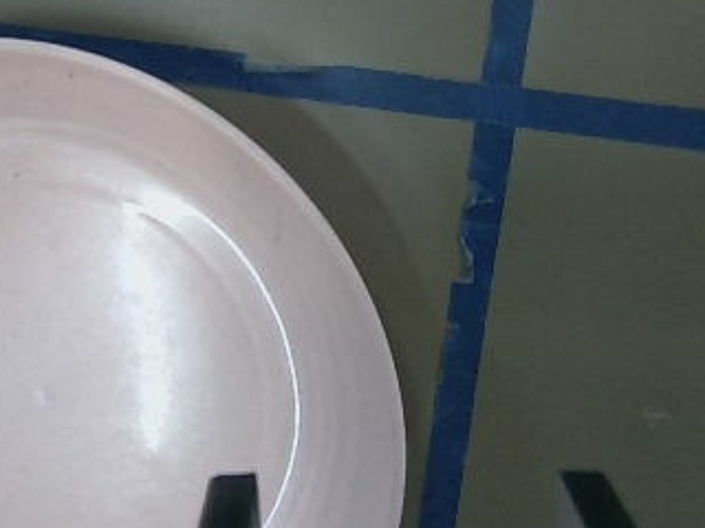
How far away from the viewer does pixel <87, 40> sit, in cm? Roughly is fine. 26
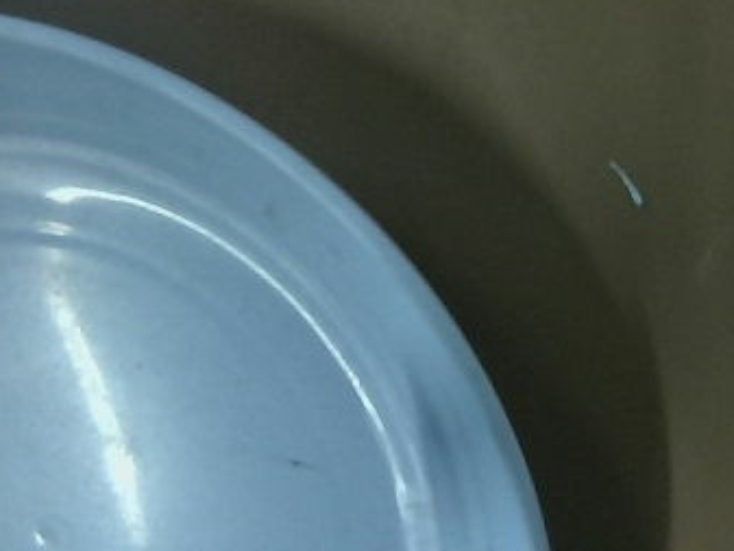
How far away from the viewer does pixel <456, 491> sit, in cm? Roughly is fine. 17
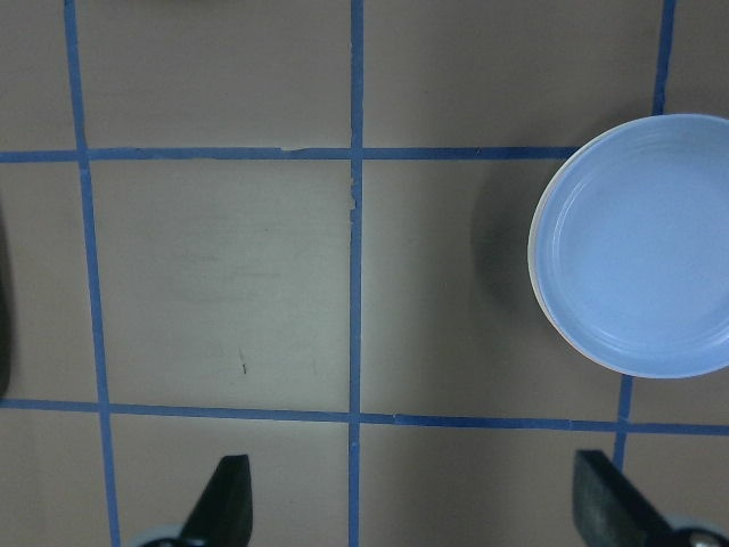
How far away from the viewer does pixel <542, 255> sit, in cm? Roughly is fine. 43
